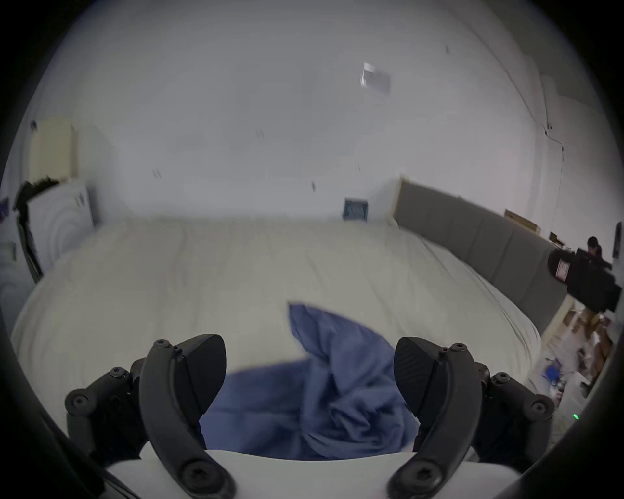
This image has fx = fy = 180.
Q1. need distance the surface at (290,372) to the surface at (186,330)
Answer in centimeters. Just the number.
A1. 22.9

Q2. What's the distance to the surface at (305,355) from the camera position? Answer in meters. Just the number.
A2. 0.317

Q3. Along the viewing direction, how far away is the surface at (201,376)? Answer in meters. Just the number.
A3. 0.063

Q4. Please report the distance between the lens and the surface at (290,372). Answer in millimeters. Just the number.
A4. 272

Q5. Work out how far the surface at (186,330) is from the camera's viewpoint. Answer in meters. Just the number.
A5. 0.303

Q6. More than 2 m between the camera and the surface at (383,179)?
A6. no

